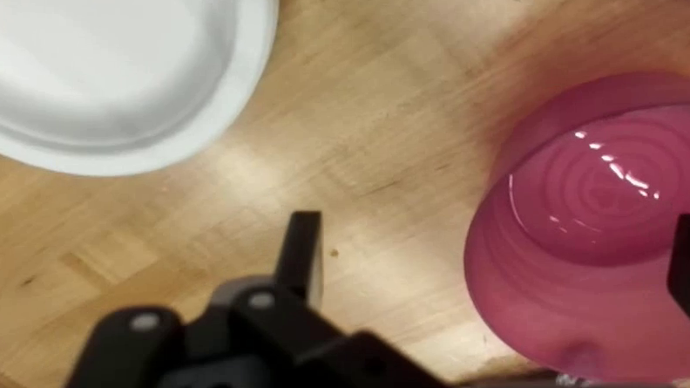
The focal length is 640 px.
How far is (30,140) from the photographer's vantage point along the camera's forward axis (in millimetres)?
243

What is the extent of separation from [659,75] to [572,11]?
36mm

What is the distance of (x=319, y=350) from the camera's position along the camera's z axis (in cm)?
9.5

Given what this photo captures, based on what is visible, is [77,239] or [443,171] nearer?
[443,171]

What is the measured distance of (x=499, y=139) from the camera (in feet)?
0.77

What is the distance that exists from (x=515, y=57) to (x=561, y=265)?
0.09m

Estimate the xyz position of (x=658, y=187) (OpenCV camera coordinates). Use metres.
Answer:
(0.118, -0.003, 0.235)

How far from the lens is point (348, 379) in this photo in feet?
0.29

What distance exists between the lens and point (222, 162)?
10.24 inches

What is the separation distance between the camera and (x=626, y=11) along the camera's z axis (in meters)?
0.20

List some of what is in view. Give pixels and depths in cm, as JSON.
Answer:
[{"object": "pink plate", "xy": [615, 201], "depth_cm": 24.2}]

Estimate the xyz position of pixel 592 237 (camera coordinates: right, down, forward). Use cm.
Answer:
(10.0, 1.7, 25.2)

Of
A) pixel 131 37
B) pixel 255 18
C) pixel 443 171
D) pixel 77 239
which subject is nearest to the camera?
pixel 255 18

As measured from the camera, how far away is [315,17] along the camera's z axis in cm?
21.7

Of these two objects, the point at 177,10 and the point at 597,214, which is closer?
the point at 177,10

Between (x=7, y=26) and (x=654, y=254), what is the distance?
25.5cm

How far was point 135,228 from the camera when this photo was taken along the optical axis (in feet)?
0.95
